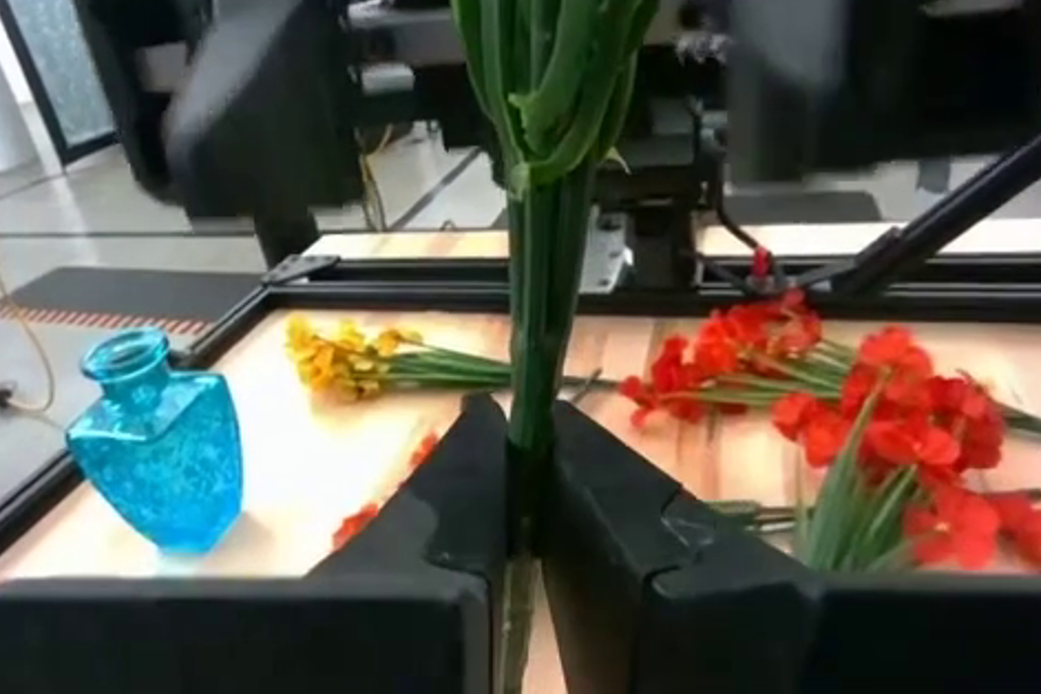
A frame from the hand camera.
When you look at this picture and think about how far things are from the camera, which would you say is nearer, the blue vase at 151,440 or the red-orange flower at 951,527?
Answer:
The red-orange flower, by the look of it.
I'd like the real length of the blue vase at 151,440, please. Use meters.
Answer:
Around 0.125 m long.
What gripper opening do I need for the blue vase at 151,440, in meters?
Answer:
0.089 m or so.
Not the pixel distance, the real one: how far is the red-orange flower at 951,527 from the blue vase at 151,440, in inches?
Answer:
Straight line: 15.1 in.
